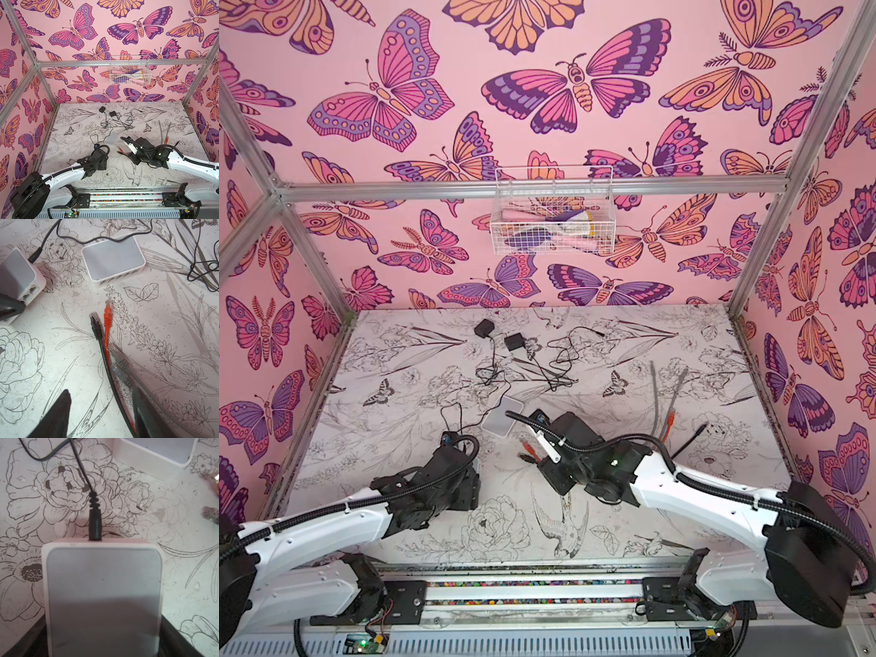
- Is the separation between the orange plug at column 107, row 309 and the tool tip below 7 cm?
- No
- State the lateral offset of the switch at column 14, row 273 with respect to the gripper tips. A rough figure will do.
- Left by 13 cm
- Robot self-check: advance 20 cm in gripper direction; still short of the switch at column 14, row 273?
- No
- What vertical jog, in the tool frame, puts the fingertips in line with the switch at column 14, row 273? A rough figure will do.
- Up by 7 cm
